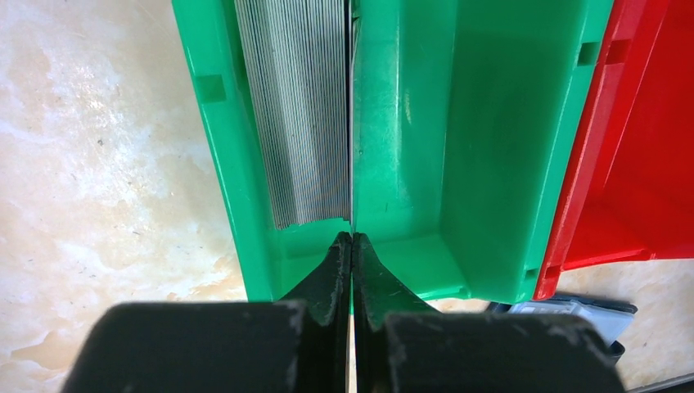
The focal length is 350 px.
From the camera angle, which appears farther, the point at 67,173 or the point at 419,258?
the point at 419,258

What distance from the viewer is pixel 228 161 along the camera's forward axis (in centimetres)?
10.2

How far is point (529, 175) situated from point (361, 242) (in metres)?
0.068

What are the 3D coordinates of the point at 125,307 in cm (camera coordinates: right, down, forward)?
(-2.2, 1.1, 3.4)

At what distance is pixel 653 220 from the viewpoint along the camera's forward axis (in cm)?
21.0

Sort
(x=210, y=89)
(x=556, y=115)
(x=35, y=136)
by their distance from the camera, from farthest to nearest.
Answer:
(x=35, y=136) > (x=556, y=115) > (x=210, y=89)

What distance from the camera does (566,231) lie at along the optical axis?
140 mm

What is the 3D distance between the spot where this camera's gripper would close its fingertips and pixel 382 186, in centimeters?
6.3

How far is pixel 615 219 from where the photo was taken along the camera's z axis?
233 mm

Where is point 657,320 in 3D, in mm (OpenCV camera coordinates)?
(303, 123, 347)

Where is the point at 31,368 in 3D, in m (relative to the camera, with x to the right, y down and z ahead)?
(-0.196, 0.105, 0.214)

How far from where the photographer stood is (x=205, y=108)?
0.093 m

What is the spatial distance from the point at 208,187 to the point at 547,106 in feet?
0.516

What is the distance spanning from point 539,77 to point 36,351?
29.9 cm

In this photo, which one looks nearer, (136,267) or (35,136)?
(35,136)

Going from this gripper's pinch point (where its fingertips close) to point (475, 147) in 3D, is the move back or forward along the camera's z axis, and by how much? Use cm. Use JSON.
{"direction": "forward", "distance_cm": 1.9}

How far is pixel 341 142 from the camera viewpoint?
129 mm

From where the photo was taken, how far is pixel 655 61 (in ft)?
0.642

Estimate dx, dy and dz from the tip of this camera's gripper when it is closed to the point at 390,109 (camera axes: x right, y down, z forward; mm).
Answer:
(20, -65, 34)

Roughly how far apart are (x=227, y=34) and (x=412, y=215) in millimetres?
156

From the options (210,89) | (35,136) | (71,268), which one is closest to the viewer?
(210,89)

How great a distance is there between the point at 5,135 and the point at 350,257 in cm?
16.2

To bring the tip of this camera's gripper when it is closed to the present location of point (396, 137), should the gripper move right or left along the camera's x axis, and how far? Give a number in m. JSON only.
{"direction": "right", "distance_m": 0.024}

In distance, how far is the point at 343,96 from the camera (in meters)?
0.121

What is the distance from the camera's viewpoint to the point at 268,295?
0.418ft

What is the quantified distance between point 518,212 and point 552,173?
0.022 metres

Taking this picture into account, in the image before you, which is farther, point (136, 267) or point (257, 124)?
point (136, 267)
